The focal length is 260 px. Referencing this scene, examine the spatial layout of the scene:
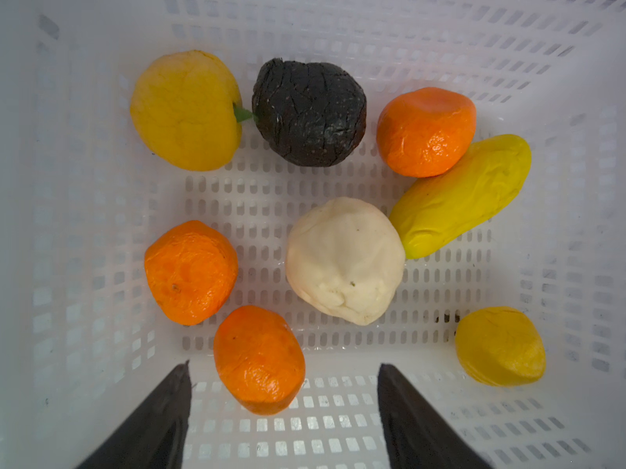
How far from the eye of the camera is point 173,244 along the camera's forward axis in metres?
0.15

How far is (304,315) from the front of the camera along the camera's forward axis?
0.21 meters

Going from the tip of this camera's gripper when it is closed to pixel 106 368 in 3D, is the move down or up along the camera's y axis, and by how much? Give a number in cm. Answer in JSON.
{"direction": "down", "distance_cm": 2.2}

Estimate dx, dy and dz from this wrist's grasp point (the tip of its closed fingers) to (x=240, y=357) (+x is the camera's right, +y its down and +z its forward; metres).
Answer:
(-0.031, 0.015, 0.052)

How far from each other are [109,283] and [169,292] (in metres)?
0.04

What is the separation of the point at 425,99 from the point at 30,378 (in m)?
0.25

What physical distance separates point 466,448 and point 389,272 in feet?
0.31

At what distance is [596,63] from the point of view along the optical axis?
17.3 centimetres

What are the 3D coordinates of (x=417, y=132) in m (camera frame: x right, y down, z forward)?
(0.064, -0.059, 0.170)

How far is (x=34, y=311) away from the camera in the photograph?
0.343 feet

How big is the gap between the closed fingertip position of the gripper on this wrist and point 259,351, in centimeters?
5.9

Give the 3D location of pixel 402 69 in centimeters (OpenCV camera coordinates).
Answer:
(5.6, -10.0, 17.6)

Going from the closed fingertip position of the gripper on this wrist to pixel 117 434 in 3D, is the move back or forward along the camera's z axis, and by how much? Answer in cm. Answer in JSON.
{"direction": "back", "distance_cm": 3.4}

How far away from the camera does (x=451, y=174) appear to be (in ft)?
0.60

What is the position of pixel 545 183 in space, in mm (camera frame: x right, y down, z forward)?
(168, -35, 209)

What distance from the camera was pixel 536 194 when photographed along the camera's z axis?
215 mm

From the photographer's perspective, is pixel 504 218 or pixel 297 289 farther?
pixel 504 218

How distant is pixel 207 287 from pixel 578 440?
0.24m

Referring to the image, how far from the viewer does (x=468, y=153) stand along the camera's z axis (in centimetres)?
19.1

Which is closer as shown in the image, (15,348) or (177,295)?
(15,348)

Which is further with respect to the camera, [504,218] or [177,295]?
[504,218]

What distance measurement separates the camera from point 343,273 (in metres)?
0.14

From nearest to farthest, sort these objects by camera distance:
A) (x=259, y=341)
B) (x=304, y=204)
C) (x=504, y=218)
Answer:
(x=259, y=341), (x=304, y=204), (x=504, y=218)

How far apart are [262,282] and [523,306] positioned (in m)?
0.21

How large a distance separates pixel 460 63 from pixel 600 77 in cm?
7.9

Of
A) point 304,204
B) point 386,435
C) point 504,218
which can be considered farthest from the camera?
point 504,218

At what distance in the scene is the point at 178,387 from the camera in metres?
0.08
